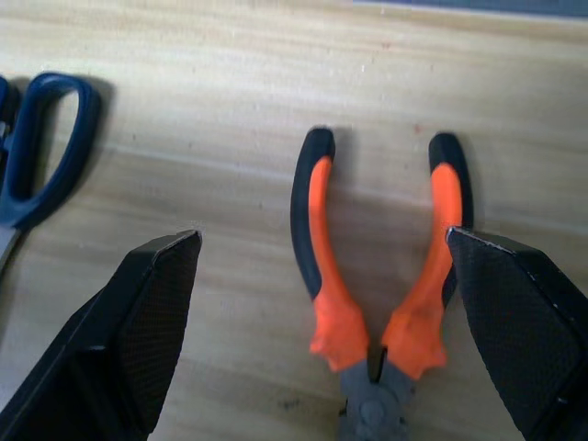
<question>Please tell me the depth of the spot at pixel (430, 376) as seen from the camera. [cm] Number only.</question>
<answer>13.1</answer>
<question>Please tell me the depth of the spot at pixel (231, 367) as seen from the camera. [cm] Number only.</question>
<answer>14.2</answer>
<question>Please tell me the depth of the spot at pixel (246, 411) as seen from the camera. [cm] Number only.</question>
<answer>13.7</answer>
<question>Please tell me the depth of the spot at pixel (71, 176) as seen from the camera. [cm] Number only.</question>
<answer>16.6</answer>
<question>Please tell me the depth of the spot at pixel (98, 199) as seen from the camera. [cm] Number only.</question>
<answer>16.6</answer>
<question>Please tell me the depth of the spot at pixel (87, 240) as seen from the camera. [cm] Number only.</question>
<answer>16.2</answer>
